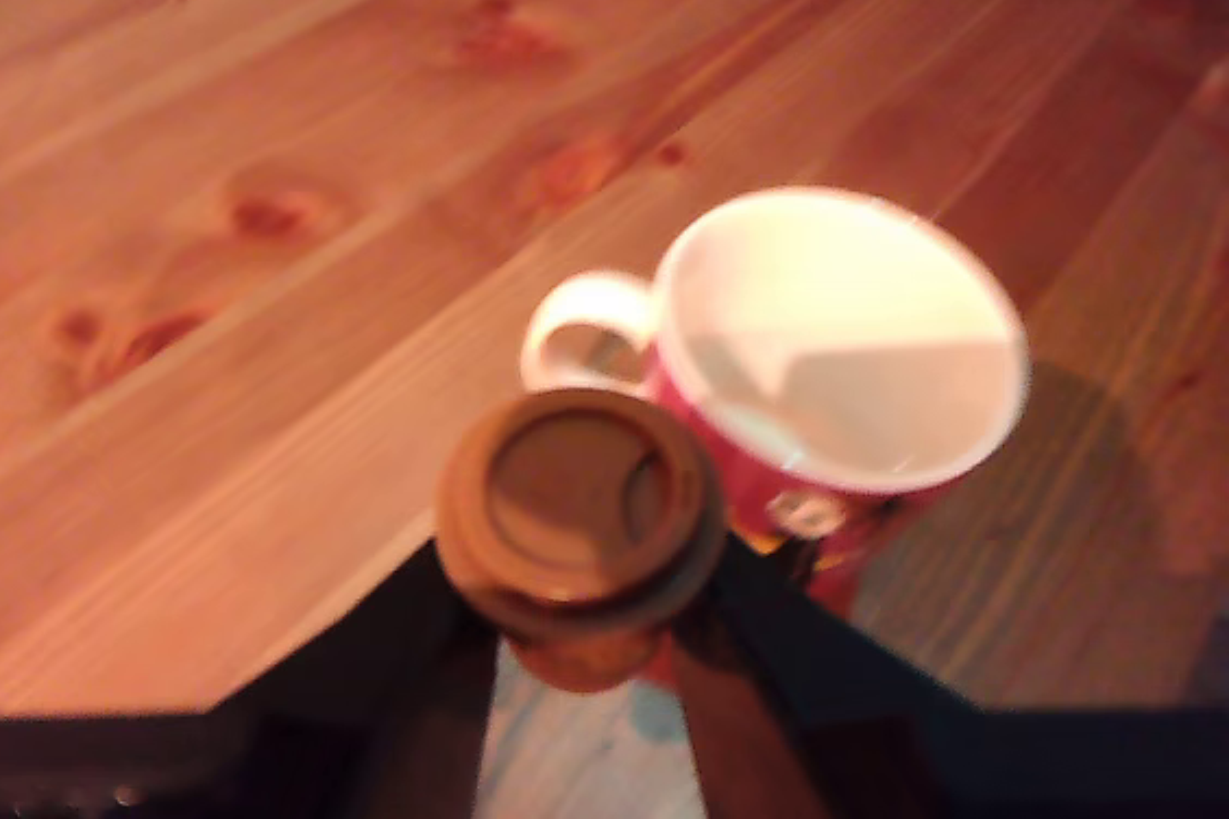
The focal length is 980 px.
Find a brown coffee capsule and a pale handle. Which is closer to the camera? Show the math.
Brown coffee capsule: at (578, 508), depth ≈ 10.2 cm
Pale handle: at (611, 301), depth ≈ 23.0 cm
Comparison: 10.2 < 23.0
Closer: brown coffee capsule
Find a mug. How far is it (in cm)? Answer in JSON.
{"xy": [840, 351], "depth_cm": 24.2}
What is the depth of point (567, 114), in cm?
39.1
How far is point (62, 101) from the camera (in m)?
0.365
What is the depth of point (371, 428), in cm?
29.2
